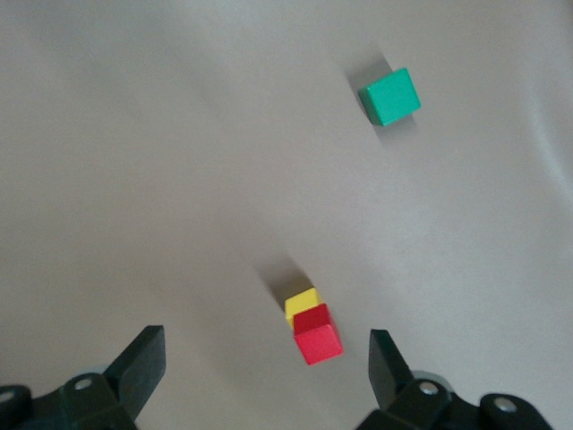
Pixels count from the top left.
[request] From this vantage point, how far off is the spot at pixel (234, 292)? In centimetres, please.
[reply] roughly 51.9 cm
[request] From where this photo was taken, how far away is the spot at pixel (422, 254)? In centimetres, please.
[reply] roughly 50.6 cm
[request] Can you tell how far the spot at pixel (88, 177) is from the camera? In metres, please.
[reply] roughly 0.466 m
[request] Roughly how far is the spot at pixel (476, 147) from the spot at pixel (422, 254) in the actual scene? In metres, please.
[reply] roughly 0.165 m
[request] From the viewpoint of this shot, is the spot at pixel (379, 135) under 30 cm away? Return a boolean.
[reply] false
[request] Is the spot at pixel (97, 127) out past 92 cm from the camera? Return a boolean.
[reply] false
